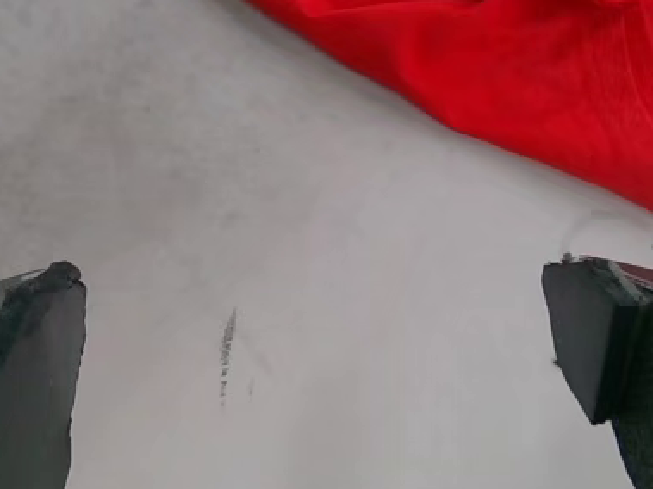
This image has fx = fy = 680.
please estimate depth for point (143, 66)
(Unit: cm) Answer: Approx. 23.1 centimeters
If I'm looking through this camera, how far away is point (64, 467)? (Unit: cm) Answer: Approx. 8.8 centimeters
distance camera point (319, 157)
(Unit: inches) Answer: Approx. 9.1 inches
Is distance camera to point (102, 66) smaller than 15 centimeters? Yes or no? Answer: No
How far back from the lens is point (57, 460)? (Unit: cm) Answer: Approx. 8.3 centimeters
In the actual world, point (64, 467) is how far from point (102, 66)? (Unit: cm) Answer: Approx. 17.4 centimeters
